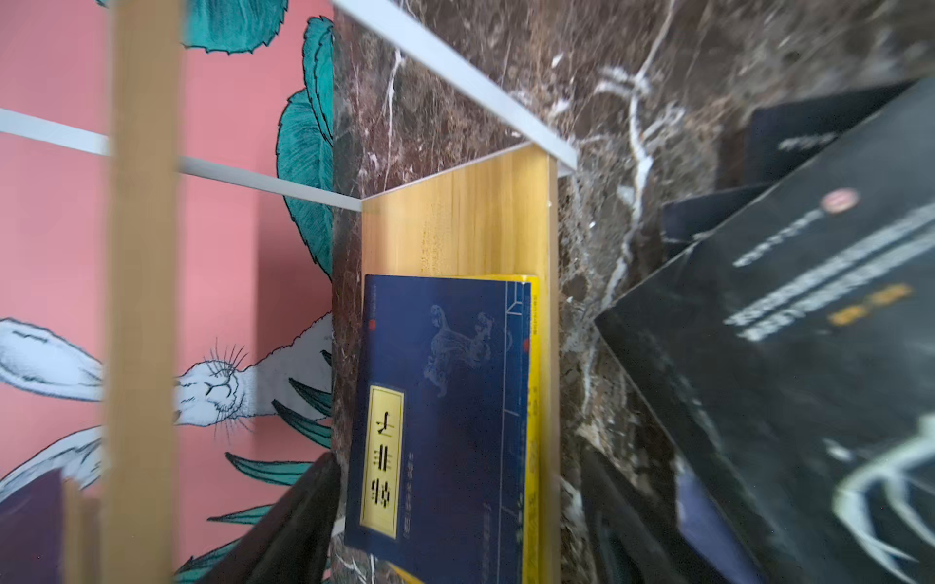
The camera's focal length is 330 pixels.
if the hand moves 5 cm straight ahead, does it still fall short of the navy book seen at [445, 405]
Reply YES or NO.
YES
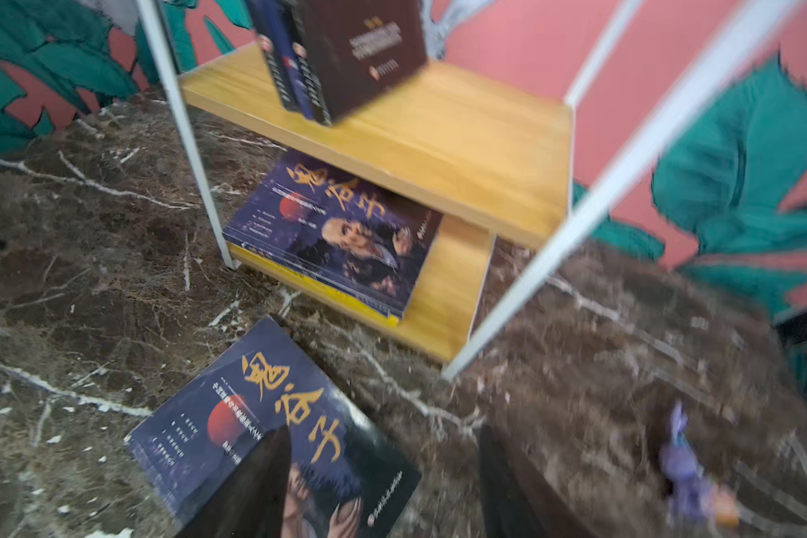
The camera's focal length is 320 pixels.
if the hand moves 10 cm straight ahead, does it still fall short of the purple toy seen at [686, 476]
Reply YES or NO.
YES
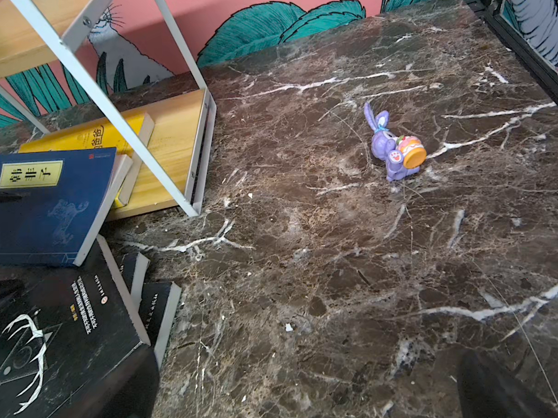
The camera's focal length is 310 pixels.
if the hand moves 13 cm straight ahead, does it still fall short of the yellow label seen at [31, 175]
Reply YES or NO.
YES
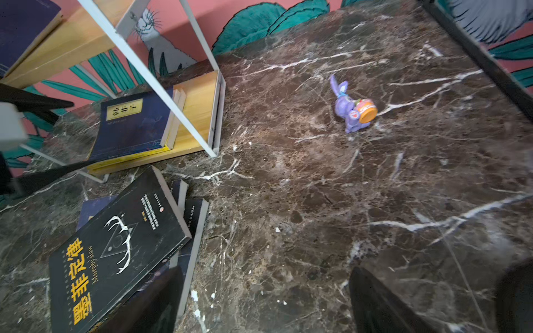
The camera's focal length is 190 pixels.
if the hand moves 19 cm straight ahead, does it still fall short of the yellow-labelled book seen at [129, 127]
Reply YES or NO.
YES
